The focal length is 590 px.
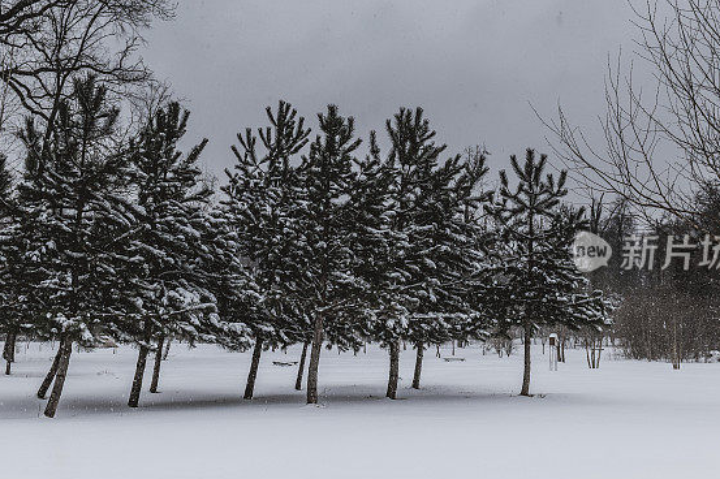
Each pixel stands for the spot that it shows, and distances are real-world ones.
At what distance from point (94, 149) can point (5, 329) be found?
5.50 meters

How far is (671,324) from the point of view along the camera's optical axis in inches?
1731

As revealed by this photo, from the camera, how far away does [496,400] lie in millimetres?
21130

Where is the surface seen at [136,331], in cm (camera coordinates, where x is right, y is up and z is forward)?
(-605, -248, 1583)

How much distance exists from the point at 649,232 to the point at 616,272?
1680cm

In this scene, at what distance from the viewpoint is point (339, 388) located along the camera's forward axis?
25.4 meters

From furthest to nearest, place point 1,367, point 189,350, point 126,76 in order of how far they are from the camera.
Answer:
1. point 189,350
2. point 1,367
3. point 126,76

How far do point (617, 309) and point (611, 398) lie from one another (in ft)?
102

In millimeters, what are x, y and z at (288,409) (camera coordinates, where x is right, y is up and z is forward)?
(-2086, -4939, 17123)

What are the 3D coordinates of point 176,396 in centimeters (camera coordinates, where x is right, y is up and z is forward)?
(-682, -582, 2174)

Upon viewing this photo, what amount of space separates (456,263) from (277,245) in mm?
6993

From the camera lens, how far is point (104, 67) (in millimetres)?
18137

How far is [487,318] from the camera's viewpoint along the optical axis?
23.0 meters

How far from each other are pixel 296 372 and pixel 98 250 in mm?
22623

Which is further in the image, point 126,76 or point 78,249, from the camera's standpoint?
point 126,76

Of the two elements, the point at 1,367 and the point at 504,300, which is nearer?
the point at 504,300

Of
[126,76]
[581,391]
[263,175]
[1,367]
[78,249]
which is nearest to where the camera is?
[78,249]

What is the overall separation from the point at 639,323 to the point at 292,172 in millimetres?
37453

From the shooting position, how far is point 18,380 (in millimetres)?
25425

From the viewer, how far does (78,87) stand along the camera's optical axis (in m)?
15.5

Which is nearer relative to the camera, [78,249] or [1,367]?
[78,249]

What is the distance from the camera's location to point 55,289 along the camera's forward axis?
1481cm

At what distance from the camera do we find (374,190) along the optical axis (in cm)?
2000
